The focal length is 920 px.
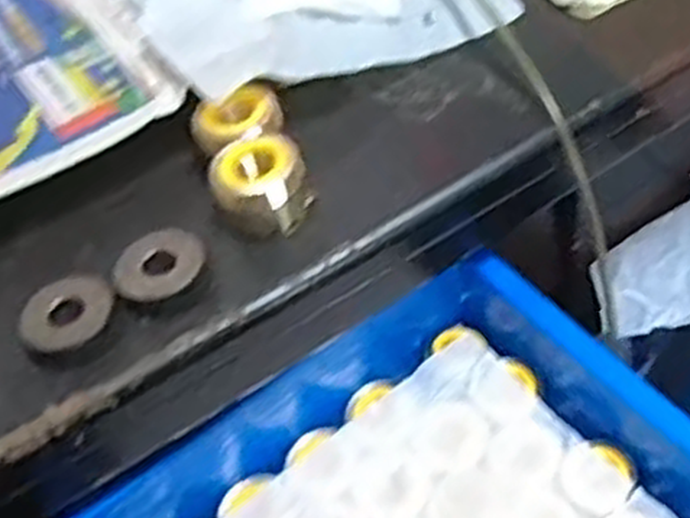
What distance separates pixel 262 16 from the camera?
509mm

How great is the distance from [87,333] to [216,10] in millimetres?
188

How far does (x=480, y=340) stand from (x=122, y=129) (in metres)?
0.23

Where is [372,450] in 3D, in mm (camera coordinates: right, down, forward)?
(19, 106, 519)

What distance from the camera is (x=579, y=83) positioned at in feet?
1.68

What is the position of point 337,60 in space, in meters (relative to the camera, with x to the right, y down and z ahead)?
(0.000, -0.105, 0.491)

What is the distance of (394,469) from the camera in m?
0.51

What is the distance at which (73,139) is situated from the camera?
498mm

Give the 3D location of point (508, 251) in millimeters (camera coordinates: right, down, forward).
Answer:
(126, -6, 678)

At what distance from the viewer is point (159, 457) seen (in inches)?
20.36

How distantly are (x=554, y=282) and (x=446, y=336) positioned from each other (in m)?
0.15

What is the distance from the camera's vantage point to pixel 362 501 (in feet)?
1.65

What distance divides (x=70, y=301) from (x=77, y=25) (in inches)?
7.37

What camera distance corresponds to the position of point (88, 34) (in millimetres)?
545

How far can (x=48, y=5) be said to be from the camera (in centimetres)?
56.6

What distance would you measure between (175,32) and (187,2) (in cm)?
3.0

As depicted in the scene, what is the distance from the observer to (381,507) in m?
0.50
